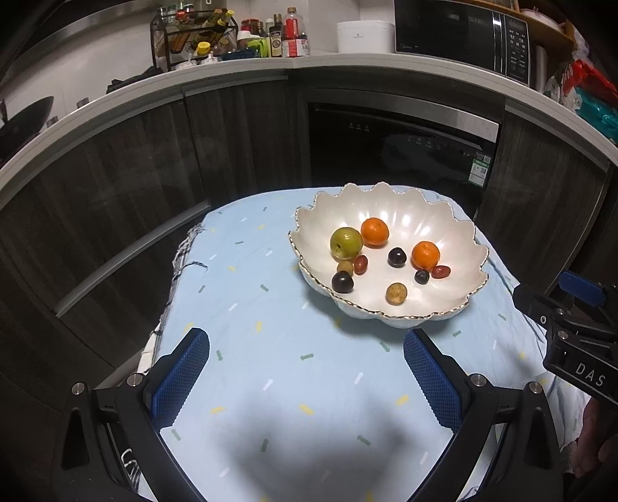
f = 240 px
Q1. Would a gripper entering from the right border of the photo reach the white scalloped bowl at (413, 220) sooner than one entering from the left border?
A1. yes

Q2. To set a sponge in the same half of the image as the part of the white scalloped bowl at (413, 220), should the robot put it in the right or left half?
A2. right

